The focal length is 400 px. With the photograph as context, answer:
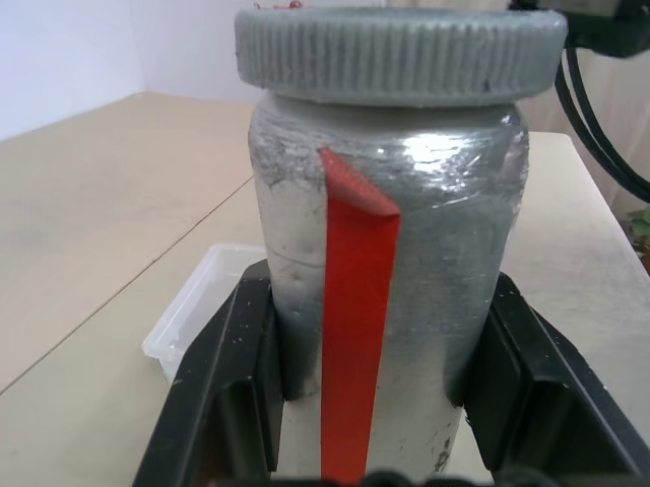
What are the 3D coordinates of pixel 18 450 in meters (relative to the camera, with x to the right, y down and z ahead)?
(-0.156, 0.103, 0.196)

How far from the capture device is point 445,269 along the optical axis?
2.29 inches

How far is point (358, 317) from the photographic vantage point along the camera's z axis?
61mm

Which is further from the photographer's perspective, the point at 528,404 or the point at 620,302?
the point at 620,302

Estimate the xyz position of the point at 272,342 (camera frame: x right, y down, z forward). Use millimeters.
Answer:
(-10, 17, 70)

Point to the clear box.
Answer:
[203, 308]

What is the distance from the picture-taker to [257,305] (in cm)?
7.2

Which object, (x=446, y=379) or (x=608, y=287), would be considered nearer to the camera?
(x=446, y=379)

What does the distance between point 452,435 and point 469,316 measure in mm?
38

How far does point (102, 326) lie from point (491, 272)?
0.28 meters

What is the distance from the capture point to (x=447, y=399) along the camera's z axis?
0.08 meters

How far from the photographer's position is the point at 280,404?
0.256 feet

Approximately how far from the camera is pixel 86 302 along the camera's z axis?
289 mm

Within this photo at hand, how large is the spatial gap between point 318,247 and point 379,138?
1.8 cm

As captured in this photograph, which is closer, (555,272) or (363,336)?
(363,336)

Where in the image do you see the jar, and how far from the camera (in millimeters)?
[386,295], 59 millimeters

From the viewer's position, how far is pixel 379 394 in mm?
69

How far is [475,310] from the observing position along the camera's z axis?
6.5 cm
